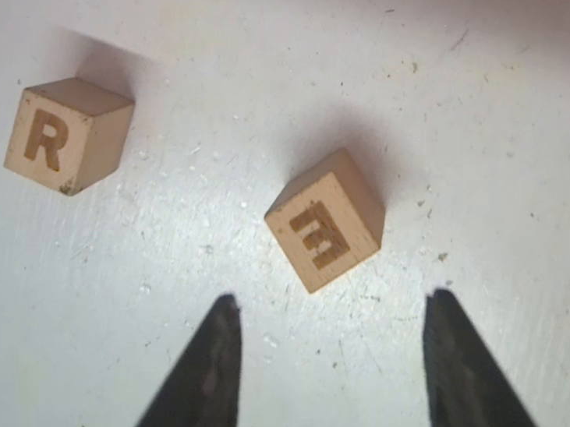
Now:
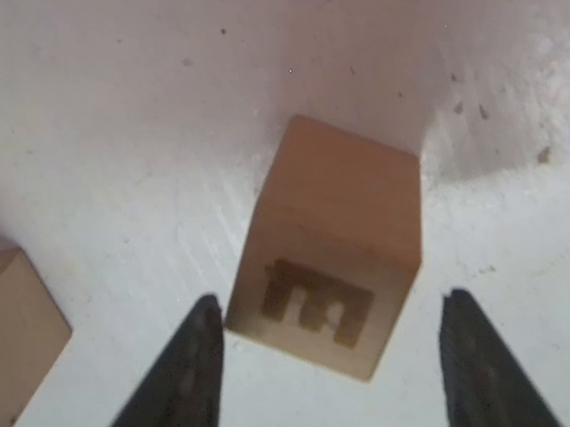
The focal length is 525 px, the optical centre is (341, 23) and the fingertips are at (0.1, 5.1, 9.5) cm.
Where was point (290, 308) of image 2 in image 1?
[305, 228]
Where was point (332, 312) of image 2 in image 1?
[323, 245]
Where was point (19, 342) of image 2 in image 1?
[107, 151]
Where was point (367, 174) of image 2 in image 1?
[365, 200]
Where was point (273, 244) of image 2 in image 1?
[321, 193]
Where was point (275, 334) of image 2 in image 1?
[287, 237]
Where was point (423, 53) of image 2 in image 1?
[423, 165]
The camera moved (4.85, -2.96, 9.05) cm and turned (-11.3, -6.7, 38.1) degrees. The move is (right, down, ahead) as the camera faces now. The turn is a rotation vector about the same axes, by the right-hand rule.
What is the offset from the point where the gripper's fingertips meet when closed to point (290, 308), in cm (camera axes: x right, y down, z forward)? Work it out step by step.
Match in image 1: (305, 228)
Lens distortion: small
Corrected for the turn = (305, 228) rotated by (11.3, 6.7, -38.1) degrees = (459, 85)
Parallax in y = 85 - 308 = -223 px
Pixels from centre = 85 - 23 = 62 px
Depth = (focal length · move down - pixels from centre · move ahead) / parallax = (525 · (-2.96) - 62 · 9.05) / (-223) = (-1554 - 561.1) / (-223) = -2115.1 / (-223) = 9.5 cm
Right of the camera ≈ -0.9 cm
Down from the camera ≈ 4.8 cm
From the fingertips = (right, down, depth) - fingertips = (-0.9, 4.8, 9.5) - (0.1, 5.1, 9.5) = (-1.0, -0.3, 0.0) cm
Would closing now pinch that exact spot? yes
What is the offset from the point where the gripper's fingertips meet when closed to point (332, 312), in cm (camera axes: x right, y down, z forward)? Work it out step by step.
Match in image 1: (323, 245)
Lens distortion: small
Corrected for the turn = (323, 245) rotated by (11.3, 6.7, -38.1) degrees = (483, 87)
Parallax in y = 87 - 312 = -225 px
Pixels from centre = 87 - 23 = 64 px
Depth = (focal length · move down - pixels from centre · move ahead) / parallax = (525 · (-2.96) - 64 · 9.05) / (-225) = (-1554 - 579.2) / (-225) = -2133.2 / (-225) = 9.5 cm
Right of the camera ≈ -0.2 cm
Down from the camera ≈ 4.9 cm
From the fingertips = (right, down, depth) - fingertips = (-0.2, 4.9, 9.5) - (0.1, 5.1, 9.5) = (-0.3, -0.2, 0.0) cm
Would closing now pinch that exact spot? yes
